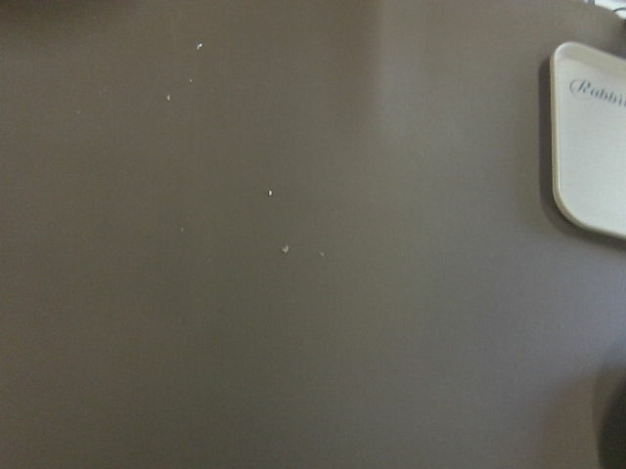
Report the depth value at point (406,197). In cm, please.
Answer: 37.2cm, roughly.
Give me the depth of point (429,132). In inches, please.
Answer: Maybe 15.6in.
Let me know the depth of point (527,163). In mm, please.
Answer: The camera is 400mm from point (527,163).
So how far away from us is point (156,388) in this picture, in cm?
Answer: The depth is 30.3cm.
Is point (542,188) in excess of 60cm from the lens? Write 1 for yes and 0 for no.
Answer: 0
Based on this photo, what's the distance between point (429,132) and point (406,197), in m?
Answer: approx 0.068m
